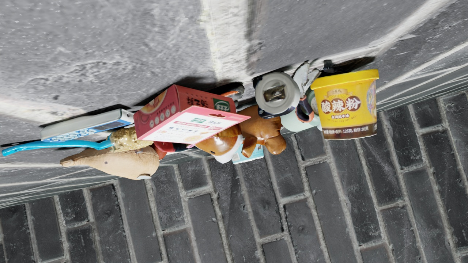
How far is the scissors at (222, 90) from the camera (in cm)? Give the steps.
Edge pixels: (129, 111), (245, 89)
Actual size across the line of sight: about 20.0 cm
Apparent size = sqrt((245 - 129)^2 + (111 - 89)^2) = 118 px
Focal length: about 340 px
Depth = focal length * actual size / apparent size = 340 * 20.0 / 118 = 57.6 cm
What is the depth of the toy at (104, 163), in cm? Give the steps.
Edge pixels: (60, 163), (159, 159)
Actual size across the line of sight: about 22.4 cm
Apparent size = sqrt((159 - 60)^2 + (163 - 159)^2) = 99 px
Depth = focal length * actual size / apparent size = 340 * 22.4 / 99 = 76.9 cm
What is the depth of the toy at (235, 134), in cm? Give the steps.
Edge pixels: (195, 144), (279, 130)
Actual size across the line of sight: about 17.3 cm
Apparent size = sqrt((279 - 195)^2 + (144 - 130)^2) = 85 px
Depth = focal length * actual size / apparent size = 340 * 17.3 / 85 = 69.2 cm
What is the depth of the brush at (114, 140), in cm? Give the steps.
Edge pixels: (3, 155), (136, 135)
Actual size across the line of sight: about 24.0 cm
Apparent size = sqrt((136 - 3)^2 + (155 - 135)^2) = 134 px
Depth = focal length * actual size / apparent size = 340 * 24.0 / 134 = 60.9 cm
